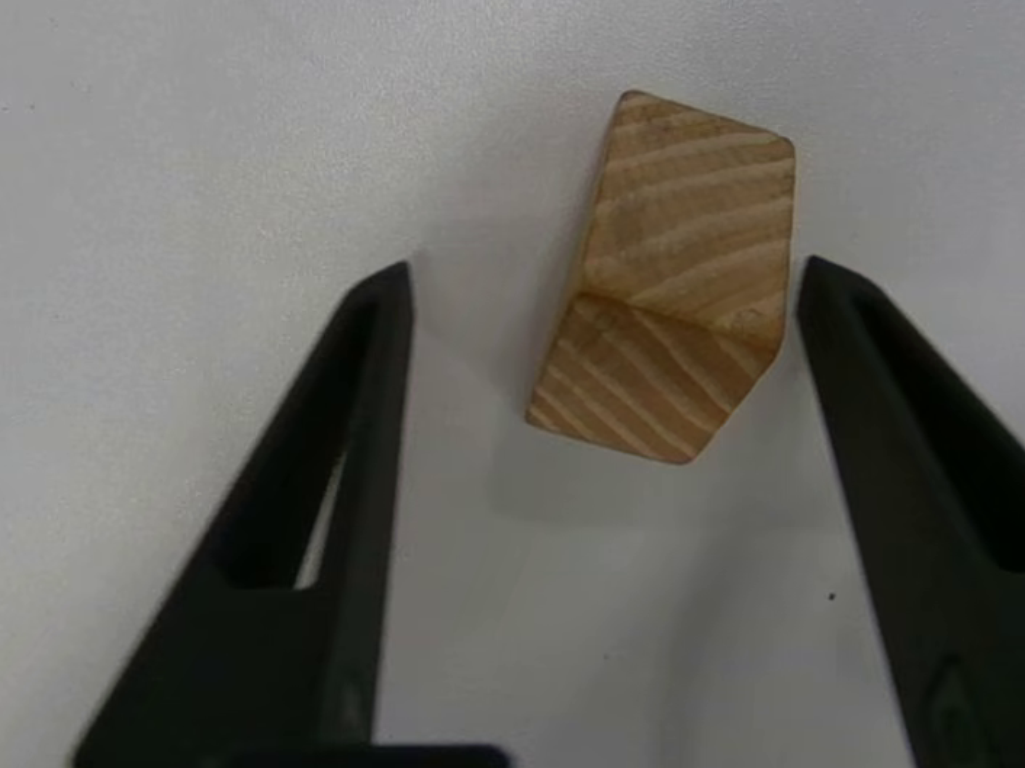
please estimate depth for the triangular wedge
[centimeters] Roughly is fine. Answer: approximately 11 cm
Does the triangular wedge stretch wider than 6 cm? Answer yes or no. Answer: no
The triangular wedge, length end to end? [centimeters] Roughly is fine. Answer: approximately 5 cm
